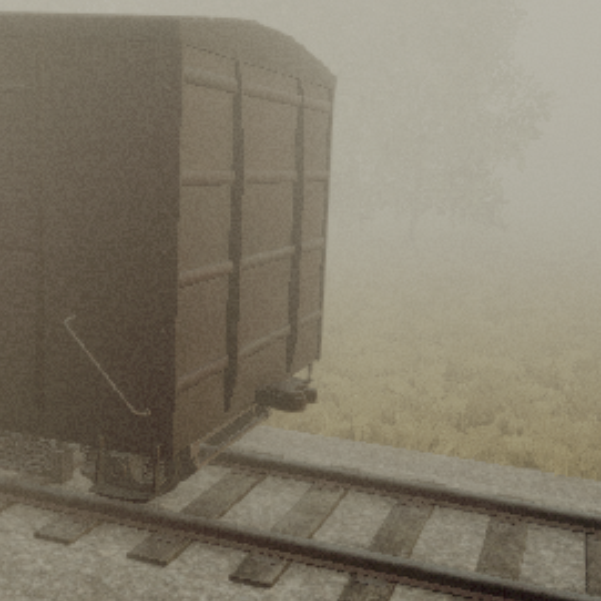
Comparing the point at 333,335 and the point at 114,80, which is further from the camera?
the point at 333,335

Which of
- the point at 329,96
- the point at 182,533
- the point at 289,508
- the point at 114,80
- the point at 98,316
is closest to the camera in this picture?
the point at 114,80

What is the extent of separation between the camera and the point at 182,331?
6.47 m

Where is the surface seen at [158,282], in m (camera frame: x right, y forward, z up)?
(-1.13, 6.25, 0.18)

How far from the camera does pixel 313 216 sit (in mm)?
8841

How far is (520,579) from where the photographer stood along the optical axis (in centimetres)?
662

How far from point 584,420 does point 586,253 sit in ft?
75.1

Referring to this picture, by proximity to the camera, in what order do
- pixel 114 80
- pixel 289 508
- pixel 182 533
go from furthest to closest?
pixel 289 508 → pixel 182 533 → pixel 114 80

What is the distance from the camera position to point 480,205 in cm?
2912

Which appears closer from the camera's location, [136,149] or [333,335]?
[136,149]

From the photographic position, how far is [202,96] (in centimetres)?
625

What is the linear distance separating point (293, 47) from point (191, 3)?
22.7 m

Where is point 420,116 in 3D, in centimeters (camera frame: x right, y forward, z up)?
(557, 3151, 849)

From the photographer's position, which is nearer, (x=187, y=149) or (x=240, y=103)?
(x=187, y=149)

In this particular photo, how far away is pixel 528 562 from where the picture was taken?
6.90 m

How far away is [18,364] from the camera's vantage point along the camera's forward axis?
6978mm

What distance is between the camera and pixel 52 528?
7622 mm

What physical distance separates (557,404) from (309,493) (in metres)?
6.18

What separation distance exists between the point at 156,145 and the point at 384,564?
419cm

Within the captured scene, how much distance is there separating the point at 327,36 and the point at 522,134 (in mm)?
9264

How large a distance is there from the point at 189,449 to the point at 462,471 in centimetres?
388

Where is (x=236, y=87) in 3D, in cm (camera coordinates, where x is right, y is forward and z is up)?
(-55, 665, 199)
